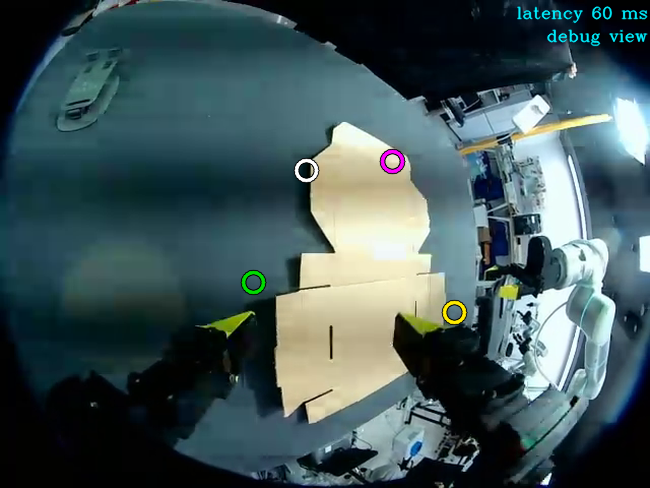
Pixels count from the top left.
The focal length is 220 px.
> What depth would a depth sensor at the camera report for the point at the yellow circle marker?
About 47.6 centimetres from the camera.
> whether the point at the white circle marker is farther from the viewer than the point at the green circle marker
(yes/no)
yes
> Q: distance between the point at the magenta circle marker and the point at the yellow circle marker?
Somewhere around 42.5 centimetres.
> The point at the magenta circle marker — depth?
I'd say 33.7 centimetres.
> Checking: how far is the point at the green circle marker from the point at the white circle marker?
About 13.5 centimetres apart.
